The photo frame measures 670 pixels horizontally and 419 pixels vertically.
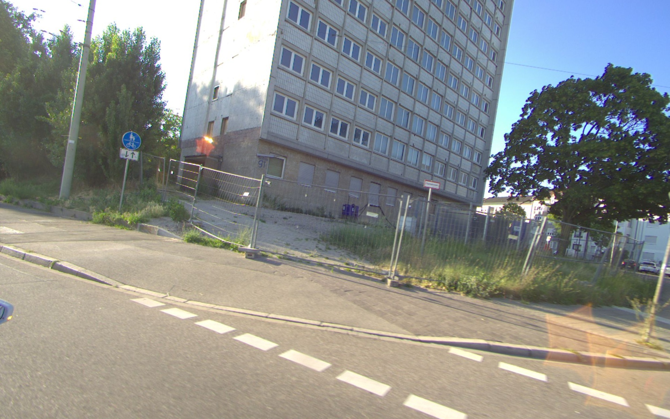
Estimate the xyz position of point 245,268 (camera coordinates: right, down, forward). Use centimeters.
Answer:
(-195, 101, 734)

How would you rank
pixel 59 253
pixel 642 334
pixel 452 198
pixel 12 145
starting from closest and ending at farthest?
1. pixel 642 334
2. pixel 59 253
3. pixel 12 145
4. pixel 452 198

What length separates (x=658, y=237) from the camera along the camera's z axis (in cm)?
5767

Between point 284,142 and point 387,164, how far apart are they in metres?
10.1

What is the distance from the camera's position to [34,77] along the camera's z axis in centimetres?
1961

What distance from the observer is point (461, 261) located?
1039 centimetres

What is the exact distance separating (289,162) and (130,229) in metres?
11.9

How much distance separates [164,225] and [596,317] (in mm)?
11914

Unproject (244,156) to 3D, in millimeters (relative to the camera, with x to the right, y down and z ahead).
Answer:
(-5690, -3728, 21265)

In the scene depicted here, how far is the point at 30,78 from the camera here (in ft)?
68.1

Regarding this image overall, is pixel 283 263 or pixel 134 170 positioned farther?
pixel 134 170

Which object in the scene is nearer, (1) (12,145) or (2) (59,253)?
(2) (59,253)

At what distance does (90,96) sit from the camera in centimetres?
1663

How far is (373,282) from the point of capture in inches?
309

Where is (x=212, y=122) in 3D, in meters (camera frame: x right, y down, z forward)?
(-9.55, -7.12, 26.56)

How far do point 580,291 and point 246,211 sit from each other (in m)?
14.2

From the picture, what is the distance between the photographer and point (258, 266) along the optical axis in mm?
7703

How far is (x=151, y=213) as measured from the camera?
1157 centimetres

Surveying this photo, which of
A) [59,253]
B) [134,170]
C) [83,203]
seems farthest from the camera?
[134,170]

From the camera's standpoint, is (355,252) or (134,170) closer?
(355,252)

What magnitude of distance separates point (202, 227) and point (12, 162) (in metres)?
17.2

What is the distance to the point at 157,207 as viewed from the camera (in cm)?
1189

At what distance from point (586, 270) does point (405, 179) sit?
55.2 feet
